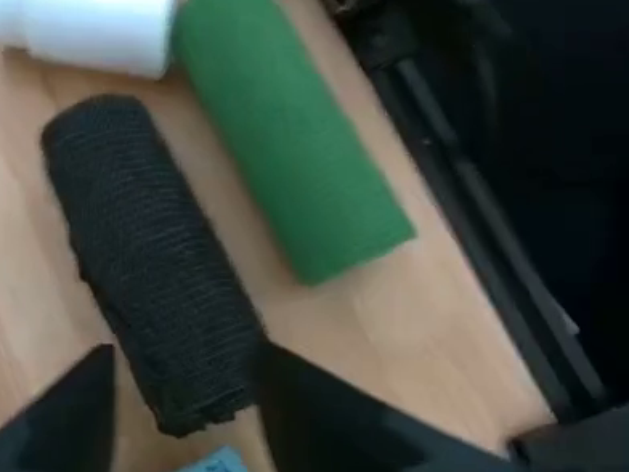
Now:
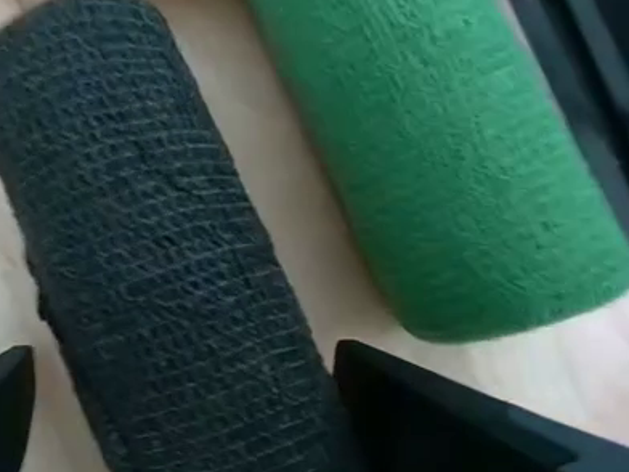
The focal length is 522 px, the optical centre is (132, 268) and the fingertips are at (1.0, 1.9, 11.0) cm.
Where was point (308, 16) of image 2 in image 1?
[227, 101]
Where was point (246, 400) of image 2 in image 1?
[202, 306]
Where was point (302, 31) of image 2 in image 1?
[225, 108]
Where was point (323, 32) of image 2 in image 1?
[235, 109]
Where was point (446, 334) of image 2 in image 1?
[319, 281]
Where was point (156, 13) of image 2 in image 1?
[142, 105]
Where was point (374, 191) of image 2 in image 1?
[272, 197]
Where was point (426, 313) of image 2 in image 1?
[306, 270]
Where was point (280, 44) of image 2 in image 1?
[214, 115]
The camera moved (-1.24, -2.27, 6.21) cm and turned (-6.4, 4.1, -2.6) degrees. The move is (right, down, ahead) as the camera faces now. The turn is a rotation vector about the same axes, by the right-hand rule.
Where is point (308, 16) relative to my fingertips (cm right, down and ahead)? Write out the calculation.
Same point in image 1: (227, 101)
Lens distortion: small
Without the rotation = (227, 101) rotated by (6.4, -4.1, 2.6) degrees = (201, 40)
Shift in x = 201 - 308 = -107 px
Pixels from centre = 201 - 132 = 69 px
Depth = (focal length · move right - pixels from centre · move ahead) / shift = (522 · (-1.24) - 69 · 6.21) / (-107) = (-647.28 - 428.49) / (-107) = -1075.77 / (-107) = 10.1 cm
Right of the camera = (x - centre x) · depth / focal length = (308 - 132) · 10.1 / 522 = 3.4 cm
Down from the camera = (y - centre y) · depth / focal length = (16 - 268) · 10.1 / 522 = -4.9 cm
From the fingertips = (right, down, depth) - fingertips = (3.4, -4.9, 10.1) - (1.0, 1.9, 11.0) = (2.4, -6.8, -0.9) cm
Would closing now pinch that exact spot? no
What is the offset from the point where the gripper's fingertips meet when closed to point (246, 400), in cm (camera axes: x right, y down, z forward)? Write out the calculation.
Same point in image 1: (202, 306)
Lens distortion: small
Without the rotation = (202, 306) rotated by (6.4, -4.1, 2.6) degrees = (164, 250)
Shift in y = 250 - 400 = -150 px
Pixels from centre = 250 - 268 = -18 px
Depth = (focal length · move down - pixels from centre · move ahead) / shift = (522 · (-2.27) - (-18) · 6.21) / (-150) = (-1184.94 - (-111.78)) / (-150) = -1073.16 / (-150) = 7.2 cm
Right of the camera = (x - centre x) · depth / focal length = (246 - 132) · 7.2 / 522 = 1.6 cm
Down from the camera = (y - centre y) · depth / focal length = (400 - 268) · 7.2 / 522 = 1.8 cm
From the fingertips = (right, down, depth) - fingertips = (1.6, 1.8, 7.2) - (1.0, 1.9, 11.0) = (0.6, -0.1, -3.8) cm
Would closing now pinch that exact spot? maybe
